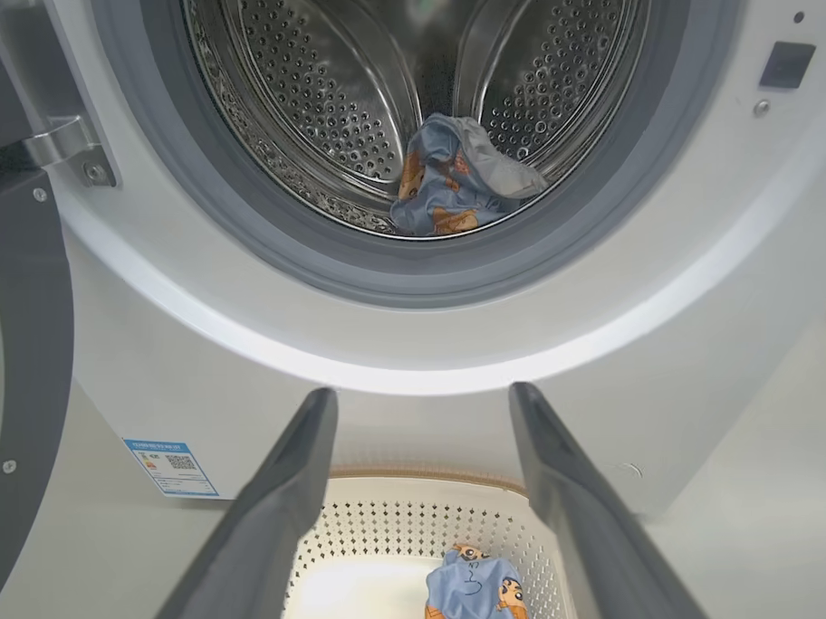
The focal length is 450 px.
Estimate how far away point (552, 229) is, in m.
0.302
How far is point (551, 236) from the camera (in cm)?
30.3
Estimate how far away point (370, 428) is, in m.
0.398
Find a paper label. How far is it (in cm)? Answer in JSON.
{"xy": [165, 458], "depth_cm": 44.0}
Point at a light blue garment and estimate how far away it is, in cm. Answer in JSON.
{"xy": [475, 585], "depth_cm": 39.9}
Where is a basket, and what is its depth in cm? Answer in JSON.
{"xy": [390, 523], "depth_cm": 44.6}
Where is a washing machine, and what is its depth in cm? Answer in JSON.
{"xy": [129, 155], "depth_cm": 26.5}
